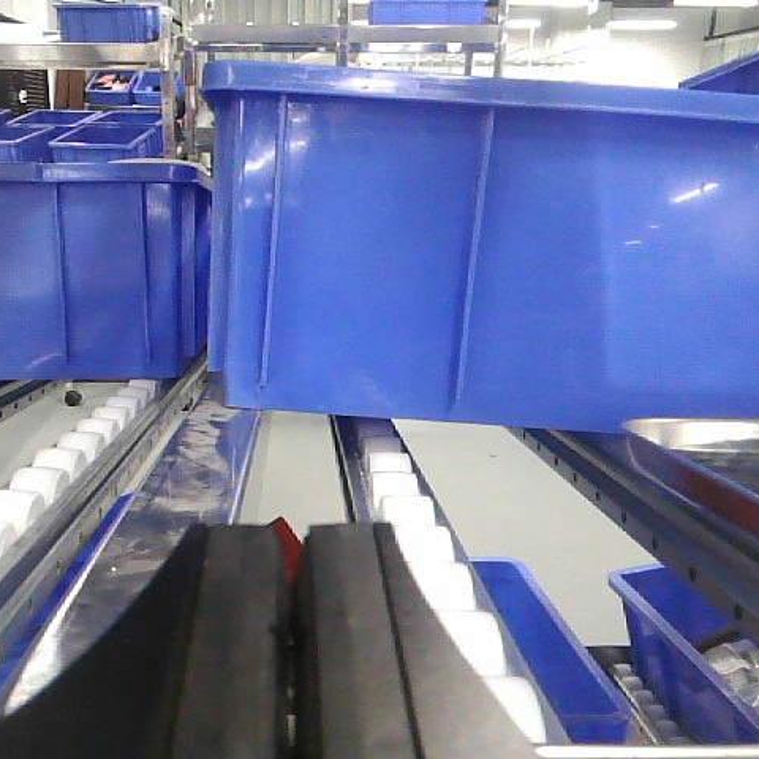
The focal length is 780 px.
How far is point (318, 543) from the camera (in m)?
0.096
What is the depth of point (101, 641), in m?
0.081
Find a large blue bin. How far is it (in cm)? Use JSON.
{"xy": [503, 237], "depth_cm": 39.4}
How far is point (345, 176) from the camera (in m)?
0.384
